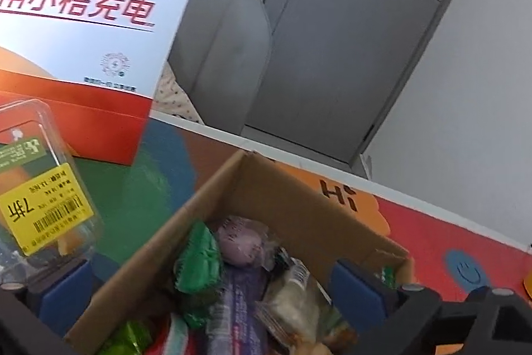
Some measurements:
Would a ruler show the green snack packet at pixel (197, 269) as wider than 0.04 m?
no
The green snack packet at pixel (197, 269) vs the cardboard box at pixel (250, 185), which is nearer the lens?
the green snack packet
